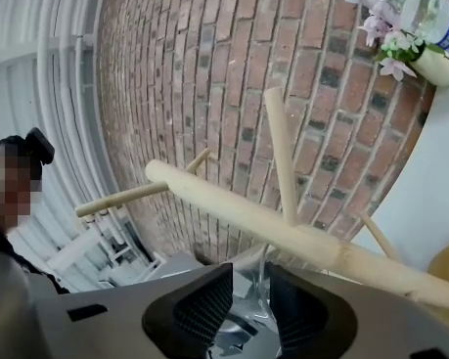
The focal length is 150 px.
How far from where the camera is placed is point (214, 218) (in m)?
0.67

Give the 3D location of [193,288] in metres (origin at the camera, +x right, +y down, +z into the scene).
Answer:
(-0.017, 0.053, 0.062)

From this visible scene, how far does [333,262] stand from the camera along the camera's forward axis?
0.230 feet

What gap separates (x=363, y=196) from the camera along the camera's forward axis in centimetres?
27.5

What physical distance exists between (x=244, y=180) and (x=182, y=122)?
0.32 m

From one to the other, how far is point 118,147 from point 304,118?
1.21 metres

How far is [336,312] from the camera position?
0.110 ft

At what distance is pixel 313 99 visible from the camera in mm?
278

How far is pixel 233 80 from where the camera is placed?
372 mm

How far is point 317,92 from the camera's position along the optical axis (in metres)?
0.27

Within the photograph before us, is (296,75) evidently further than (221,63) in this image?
No

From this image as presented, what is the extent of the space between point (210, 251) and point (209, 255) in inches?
2.99

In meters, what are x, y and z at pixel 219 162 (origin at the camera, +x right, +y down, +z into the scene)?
(-0.017, -0.057, 0.515)

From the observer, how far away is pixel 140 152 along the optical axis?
2.710ft

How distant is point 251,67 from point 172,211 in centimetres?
81.3

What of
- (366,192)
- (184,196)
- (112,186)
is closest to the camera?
(184,196)

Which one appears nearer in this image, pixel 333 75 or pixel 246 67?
pixel 333 75

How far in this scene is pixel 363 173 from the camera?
26.1 cm

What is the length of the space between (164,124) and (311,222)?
665mm

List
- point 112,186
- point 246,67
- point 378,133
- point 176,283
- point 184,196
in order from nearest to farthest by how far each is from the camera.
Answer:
point 176,283, point 184,196, point 378,133, point 246,67, point 112,186

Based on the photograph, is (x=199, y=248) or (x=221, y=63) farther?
(x=199, y=248)

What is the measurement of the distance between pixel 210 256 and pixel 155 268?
928 millimetres

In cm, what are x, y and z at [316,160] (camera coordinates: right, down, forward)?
(22.6, -5.1, 32.5)
